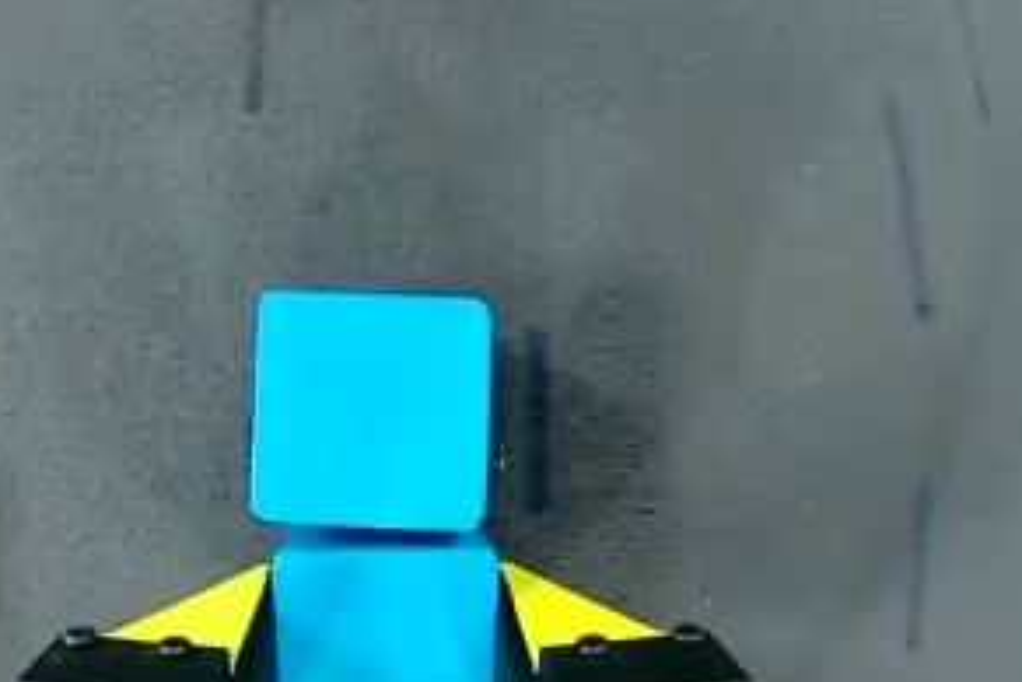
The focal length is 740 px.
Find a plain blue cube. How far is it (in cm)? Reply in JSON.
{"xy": [369, 375], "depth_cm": 9.1}
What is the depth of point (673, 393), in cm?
12.0
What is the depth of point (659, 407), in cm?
12.0
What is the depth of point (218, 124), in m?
0.125
